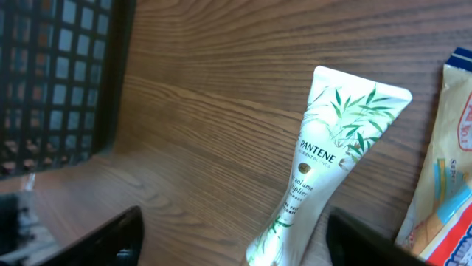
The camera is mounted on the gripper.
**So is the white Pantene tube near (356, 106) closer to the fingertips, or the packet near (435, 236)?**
packet

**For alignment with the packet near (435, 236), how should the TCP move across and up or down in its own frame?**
103 mm to the right, 27 mm down

